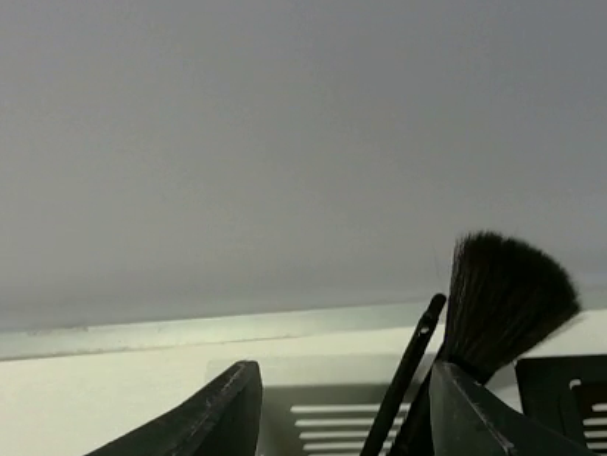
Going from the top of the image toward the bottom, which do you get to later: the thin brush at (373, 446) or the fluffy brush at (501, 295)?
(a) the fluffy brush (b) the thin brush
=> b
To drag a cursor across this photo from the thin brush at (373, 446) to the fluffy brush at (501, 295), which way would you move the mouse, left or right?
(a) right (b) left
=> a
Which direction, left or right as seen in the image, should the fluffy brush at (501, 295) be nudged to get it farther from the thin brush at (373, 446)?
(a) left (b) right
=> b
